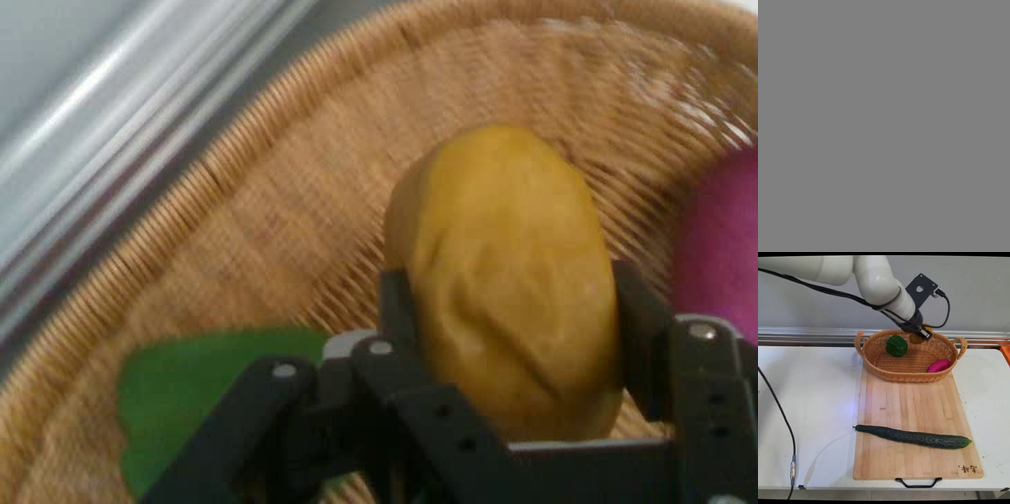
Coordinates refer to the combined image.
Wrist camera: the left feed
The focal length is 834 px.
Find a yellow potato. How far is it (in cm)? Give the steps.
Pixel: (509, 276)
Opposite edges: (421, 320), (609, 261)
Apparent span = sqrt((609 - 421)^2 + (320 - 261)^2) = 197 px
Real span: about 3.9 cm
Distance from the camera = focal length * real span / apparent span = 834 * 3.9 / 197 = 16.5 cm
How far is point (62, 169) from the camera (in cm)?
47.6
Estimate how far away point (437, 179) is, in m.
0.181
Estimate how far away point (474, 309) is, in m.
0.162
